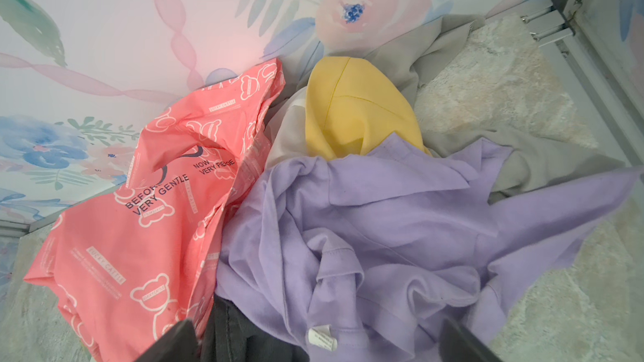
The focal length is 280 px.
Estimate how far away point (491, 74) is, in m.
0.337
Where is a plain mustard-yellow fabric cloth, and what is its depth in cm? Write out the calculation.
Pixel: (356, 106)
Edges: (305, 110), (407, 102)
Span in pixels = √((407 − 305)² + (110 − 102)²) = 102 px
Real span ≈ 11.9 cm
Distance = focal length × real span / span in pixels = 280 × 11.9 / 102 = 32.7 cm
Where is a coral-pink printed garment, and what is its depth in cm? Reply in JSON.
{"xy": [125, 261], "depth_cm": 25.1}
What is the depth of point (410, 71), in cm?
35.7
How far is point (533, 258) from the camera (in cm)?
25.4
